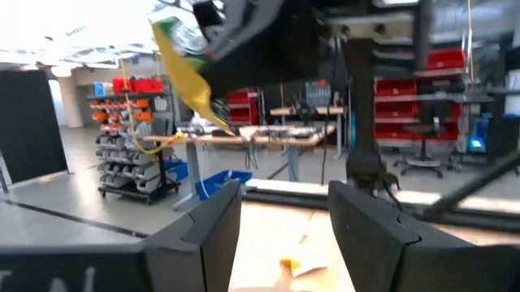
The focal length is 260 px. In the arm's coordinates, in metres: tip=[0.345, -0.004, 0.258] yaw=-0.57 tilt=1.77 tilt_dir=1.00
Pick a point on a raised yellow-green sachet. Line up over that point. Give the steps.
Raised yellow-green sachet: pixel (186, 60)
Going straight down, the gripper lands: below the image
Offset right in the image ~ -0.048 m
Offset up in the image ~ 0.031 m
Image right, in the arm's axes = (cos(yaw), sin(yaw)) = (cos(-0.57), sin(-0.57)) = (0.842, -0.540)
Image up, in the arm's axes = (-sin(yaw), cos(yaw)) = (0.540, 0.842)
Move = offset right * image right + offset up * image up = -0.048 * (0.842, -0.540) + 0.031 * (0.540, 0.842) = (-0.024, 0.052) m
Target = tip + move = (0.345, -0.004) + (-0.024, 0.052) = (0.321, 0.048) m
Distance to move = sqrt((-0.024)**2 + 0.052**2) = 0.057 m
Lined up before moving (within 0.02 m)? 0.057 >= 0.02, so no
